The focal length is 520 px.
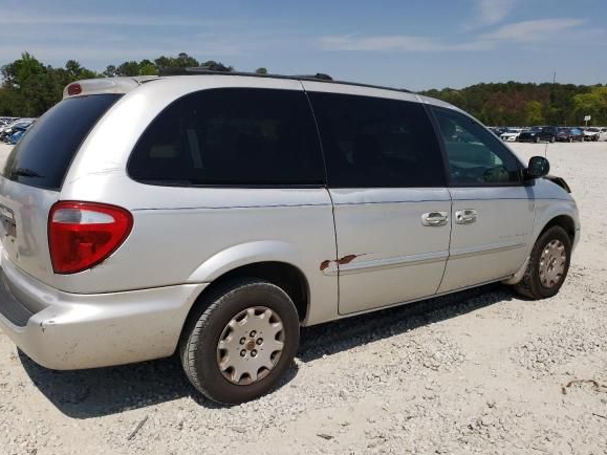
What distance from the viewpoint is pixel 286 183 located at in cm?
310

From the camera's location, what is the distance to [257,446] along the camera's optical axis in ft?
9.00

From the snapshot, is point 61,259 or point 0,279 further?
point 0,279

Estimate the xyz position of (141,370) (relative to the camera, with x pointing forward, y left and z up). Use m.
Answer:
(3.48, 1.09, -0.96)

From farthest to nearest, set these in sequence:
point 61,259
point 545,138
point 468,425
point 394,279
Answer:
1. point 545,138
2. point 394,279
3. point 468,425
4. point 61,259

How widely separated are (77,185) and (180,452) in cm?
144

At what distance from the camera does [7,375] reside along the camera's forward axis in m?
3.35

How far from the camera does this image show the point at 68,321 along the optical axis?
2.47 meters

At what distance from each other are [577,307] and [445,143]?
7.19 ft

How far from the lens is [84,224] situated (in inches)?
96.1

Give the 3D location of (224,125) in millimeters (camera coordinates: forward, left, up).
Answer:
(2965, 447, 580)

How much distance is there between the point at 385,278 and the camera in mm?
3629

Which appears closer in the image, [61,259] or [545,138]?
[61,259]

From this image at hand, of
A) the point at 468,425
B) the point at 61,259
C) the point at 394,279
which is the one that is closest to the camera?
the point at 61,259

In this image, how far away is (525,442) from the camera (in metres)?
2.83

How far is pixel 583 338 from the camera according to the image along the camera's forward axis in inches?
166

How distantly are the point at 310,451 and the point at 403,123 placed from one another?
7.78ft

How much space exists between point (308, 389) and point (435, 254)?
1386 mm

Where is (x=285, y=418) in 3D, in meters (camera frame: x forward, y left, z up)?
(3.00, 0.10, -1.11)

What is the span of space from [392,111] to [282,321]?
177cm

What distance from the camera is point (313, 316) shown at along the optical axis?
338 cm

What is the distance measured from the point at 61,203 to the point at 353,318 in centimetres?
273
